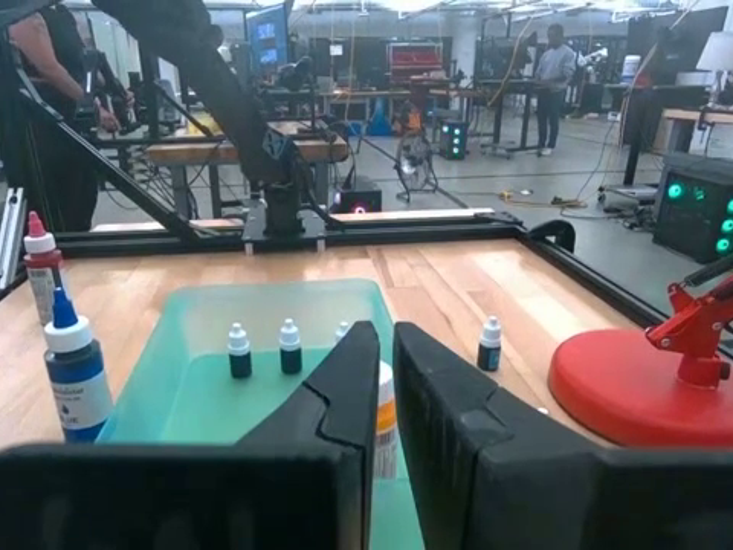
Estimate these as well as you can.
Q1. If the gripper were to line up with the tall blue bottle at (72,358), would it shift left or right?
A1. left

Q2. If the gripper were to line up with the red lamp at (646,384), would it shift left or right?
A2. right

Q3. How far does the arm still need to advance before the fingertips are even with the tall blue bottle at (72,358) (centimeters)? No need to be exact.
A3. 15 centimeters

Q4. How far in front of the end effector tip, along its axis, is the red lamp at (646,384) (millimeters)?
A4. 224 millimeters

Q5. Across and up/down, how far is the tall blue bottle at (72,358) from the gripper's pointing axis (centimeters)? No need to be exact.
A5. left: 16 centimeters, down: 9 centimeters

